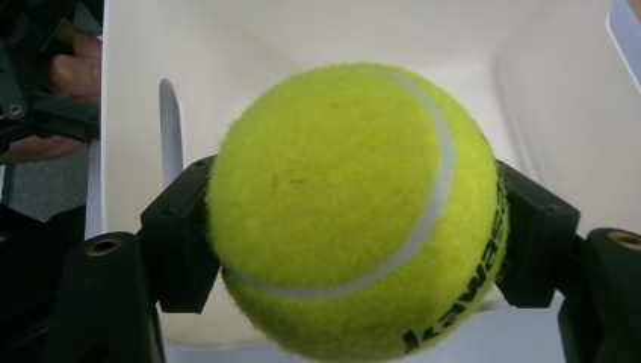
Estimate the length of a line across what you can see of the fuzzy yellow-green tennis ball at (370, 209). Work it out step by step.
Real size ≈ 6.4 cm
Opposite edges: (217, 253), (497, 173)
Size in pixels = √((497 - 217)² + (253 - 173)²) = 291 px
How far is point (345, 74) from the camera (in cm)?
7.4
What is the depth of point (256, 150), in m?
0.069
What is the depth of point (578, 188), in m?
0.219
